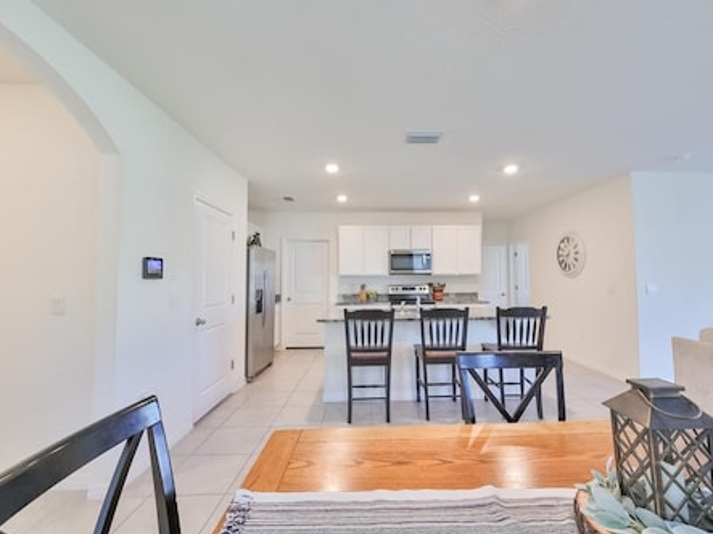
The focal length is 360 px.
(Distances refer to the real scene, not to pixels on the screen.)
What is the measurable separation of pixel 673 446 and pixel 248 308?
4197 millimetres

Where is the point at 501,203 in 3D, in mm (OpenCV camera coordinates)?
(2342, -1013, 5617)

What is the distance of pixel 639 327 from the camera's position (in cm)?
391

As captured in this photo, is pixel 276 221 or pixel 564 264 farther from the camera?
pixel 276 221

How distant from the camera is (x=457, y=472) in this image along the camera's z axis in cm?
92

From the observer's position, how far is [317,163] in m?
3.83

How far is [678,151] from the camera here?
3.33m

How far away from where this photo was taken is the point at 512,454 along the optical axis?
3.27 ft

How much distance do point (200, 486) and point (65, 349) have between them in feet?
3.89

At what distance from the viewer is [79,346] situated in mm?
2361

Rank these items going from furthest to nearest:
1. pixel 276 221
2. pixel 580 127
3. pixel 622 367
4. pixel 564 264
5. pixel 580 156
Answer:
pixel 276 221
pixel 564 264
pixel 622 367
pixel 580 156
pixel 580 127

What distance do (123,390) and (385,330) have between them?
203 cm

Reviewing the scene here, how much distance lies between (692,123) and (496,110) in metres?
1.67

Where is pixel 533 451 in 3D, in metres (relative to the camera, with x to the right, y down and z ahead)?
(0.51, 0.53, 1.01)

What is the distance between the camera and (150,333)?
256cm

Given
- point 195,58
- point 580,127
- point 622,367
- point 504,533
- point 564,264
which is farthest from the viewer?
point 564,264

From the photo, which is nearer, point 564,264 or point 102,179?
point 102,179

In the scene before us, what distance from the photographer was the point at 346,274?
19.8ft

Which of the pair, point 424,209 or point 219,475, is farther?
point 424,209

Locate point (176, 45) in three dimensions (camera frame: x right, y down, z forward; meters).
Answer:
(-0.94, -1.17, 1.98)

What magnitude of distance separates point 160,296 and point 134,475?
1141mm

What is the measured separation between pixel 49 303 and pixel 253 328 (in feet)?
7.55

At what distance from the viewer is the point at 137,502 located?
2123 mm
